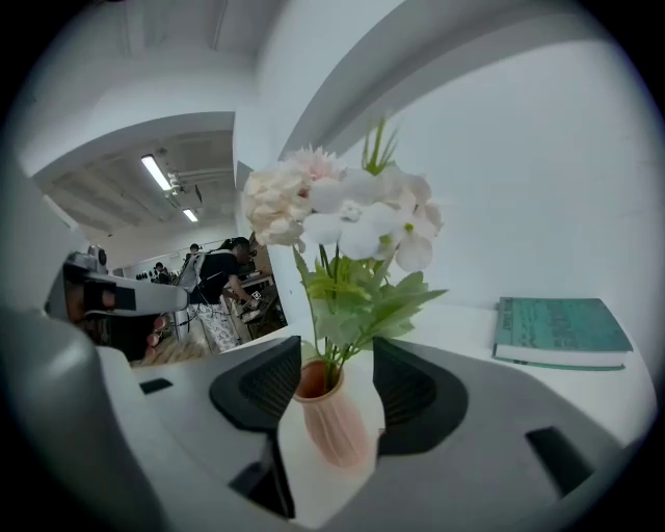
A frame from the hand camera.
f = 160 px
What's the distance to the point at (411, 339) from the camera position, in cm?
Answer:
30 cm
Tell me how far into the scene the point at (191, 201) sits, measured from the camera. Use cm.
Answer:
325 cm
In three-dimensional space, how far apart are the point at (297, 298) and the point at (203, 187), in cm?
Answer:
430 cm
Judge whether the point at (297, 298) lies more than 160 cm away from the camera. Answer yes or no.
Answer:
no
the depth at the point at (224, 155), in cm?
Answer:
235 cm
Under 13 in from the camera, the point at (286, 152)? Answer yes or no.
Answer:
no
